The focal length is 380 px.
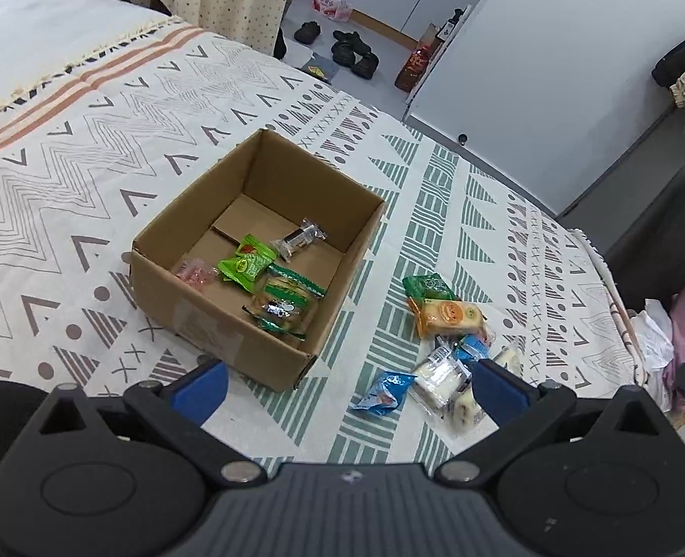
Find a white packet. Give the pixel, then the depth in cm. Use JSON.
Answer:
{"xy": [463, 413], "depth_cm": 34.4}

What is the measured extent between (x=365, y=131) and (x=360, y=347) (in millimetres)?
403

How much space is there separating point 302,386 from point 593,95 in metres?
1.604

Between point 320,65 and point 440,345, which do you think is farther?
point 320,65

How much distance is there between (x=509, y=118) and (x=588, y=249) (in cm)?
95.5

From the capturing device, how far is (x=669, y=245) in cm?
58.9

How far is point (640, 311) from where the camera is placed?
0.643 metres

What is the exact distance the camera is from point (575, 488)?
48 millimetres

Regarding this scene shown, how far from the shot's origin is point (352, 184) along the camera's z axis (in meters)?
0.358

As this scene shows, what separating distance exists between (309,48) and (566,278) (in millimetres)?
1710

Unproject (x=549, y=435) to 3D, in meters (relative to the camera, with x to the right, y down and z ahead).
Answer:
(0.048, 0.037, 0.072)

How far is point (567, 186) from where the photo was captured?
1.500 meters

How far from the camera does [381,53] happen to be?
1981mm

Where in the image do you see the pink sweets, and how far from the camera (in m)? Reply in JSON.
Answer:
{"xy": [193, 273], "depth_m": 0.314}

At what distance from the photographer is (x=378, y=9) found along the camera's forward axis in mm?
2127

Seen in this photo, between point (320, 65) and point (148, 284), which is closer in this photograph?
point (148, 284)

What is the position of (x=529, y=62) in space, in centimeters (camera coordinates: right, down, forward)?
(75.0, -87.1, 118.5)

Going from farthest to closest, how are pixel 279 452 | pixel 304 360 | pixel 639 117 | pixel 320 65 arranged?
pixel 320 65 → pixel 639 117 → pixel 279 452 → pixel 304 360

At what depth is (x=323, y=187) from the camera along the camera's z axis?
0.371m
